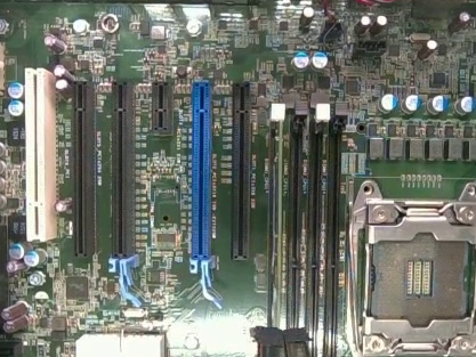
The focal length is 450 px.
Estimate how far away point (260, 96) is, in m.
0.236
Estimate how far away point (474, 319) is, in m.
0.241
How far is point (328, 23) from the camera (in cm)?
22.2
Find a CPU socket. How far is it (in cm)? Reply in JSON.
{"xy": [420, 282], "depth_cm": 24.0}
